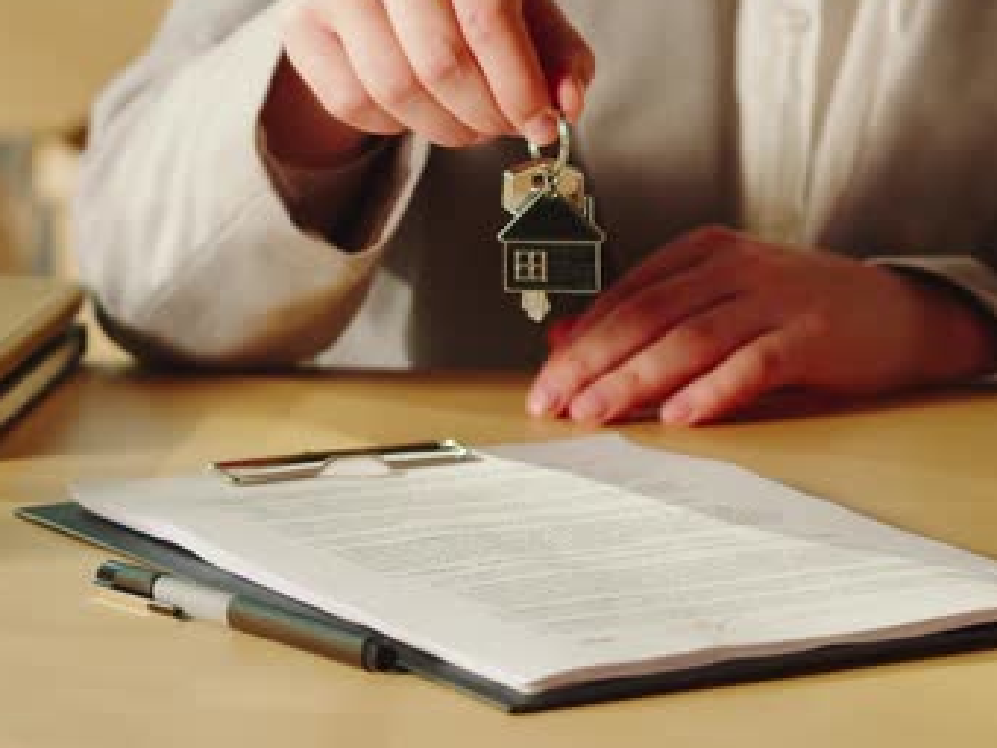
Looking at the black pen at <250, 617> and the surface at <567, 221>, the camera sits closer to the black pen at <250, 617>.
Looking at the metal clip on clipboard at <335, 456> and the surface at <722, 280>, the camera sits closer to the metal clip on clipboard at <335, 456>.
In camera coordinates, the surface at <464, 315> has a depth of 191.1 centimeters.
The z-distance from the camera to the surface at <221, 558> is 123.9 centimeters.
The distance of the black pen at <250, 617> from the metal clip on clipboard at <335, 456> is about 21.7 centimeters.
